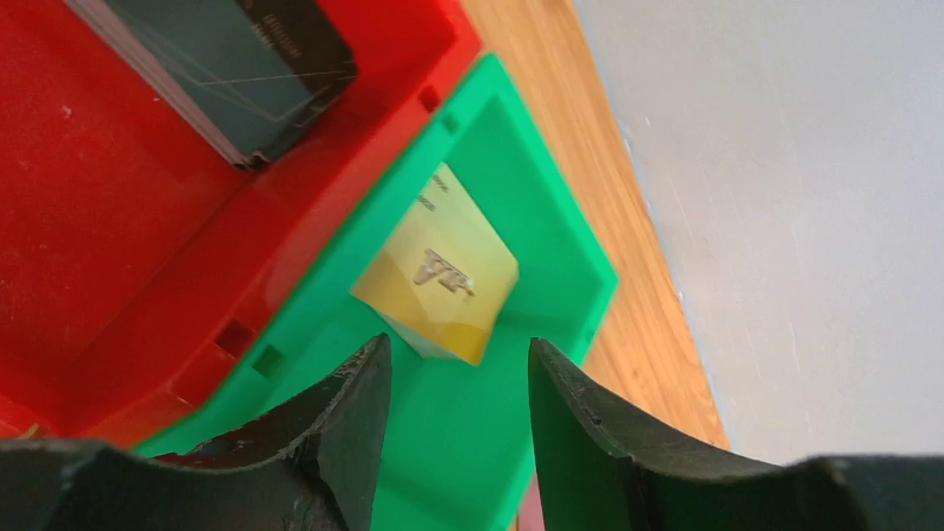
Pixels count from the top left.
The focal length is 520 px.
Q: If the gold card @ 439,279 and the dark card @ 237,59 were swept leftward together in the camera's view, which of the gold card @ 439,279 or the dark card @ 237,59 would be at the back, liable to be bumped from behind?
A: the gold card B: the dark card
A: A: the gold card
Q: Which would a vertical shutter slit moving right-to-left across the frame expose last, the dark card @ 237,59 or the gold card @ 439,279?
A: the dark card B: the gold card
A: A: the dark card
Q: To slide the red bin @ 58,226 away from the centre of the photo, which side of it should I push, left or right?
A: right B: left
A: A: right
